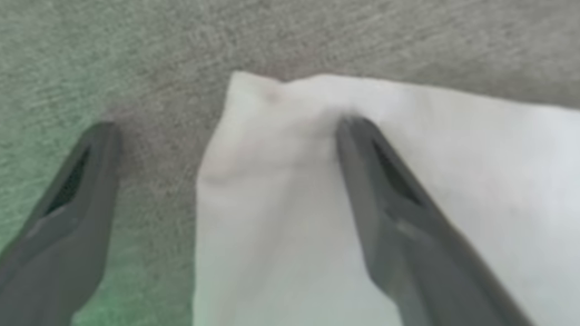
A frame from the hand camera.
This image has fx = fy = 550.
**Question:** If I'm looking through this camera, how far away is point <127, 256>?
**Answer:** 123mm.

**Question:** Which is nearest the camera out of point <374, 107> and point <42, 259>?
**Answer:** Point <42, 259>.

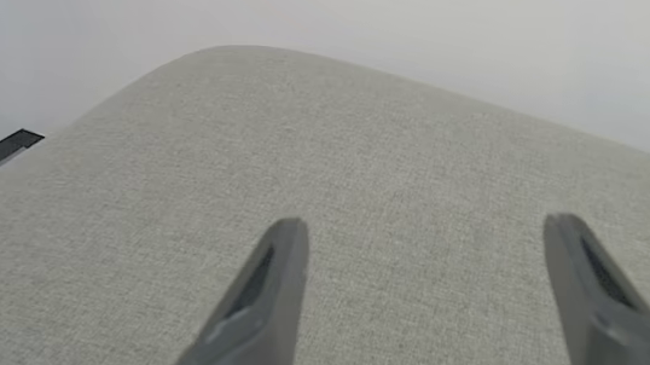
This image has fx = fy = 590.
**Question:** If I'm looking through this camera, how far away is point <309, 361>?
**Answer:** 252mm.

**Question:** Which is nearest the camera out of point <3, 360> and point <75, 156>?
**Answer:** Point <3, 360>.

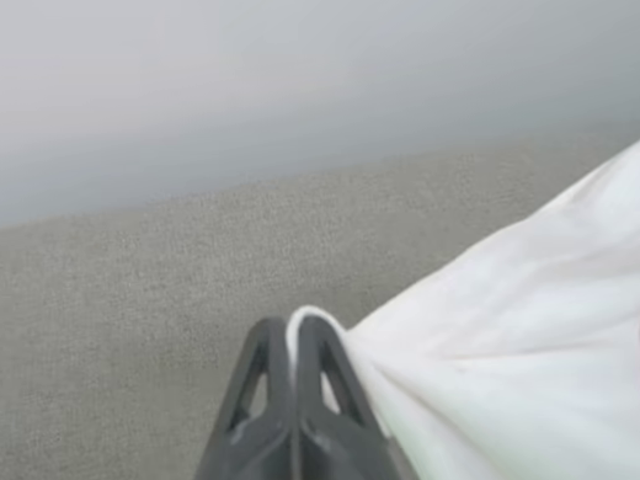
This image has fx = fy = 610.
**Question:** If I'm looking through this camera, how far away is the plain pale wall @ <126, 3>?
**Answer:** 429mm.

**Question:** Which is nearest the camera out of point <196, 12> and point <260, 134>?
**Answer:** Point <196, 12>.

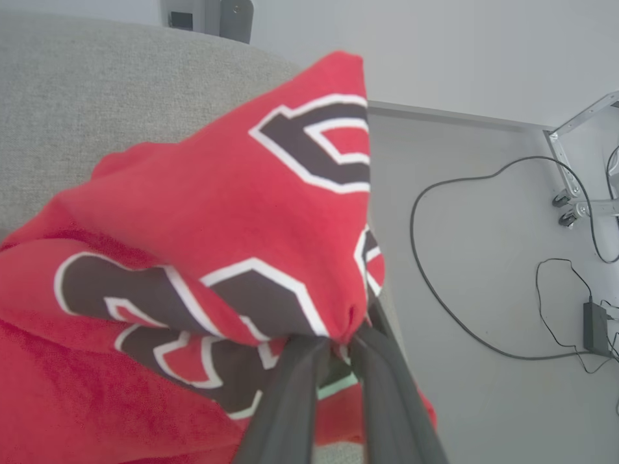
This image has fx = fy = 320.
**Question:** If I'm looking through this camera, how far away is point <59, 176>?
**Answer:** 214mm.

**Question:** Which is nearest the camera out of point <462, 20> and point <221, 106>?
**Answer:** Point <221, 106>.

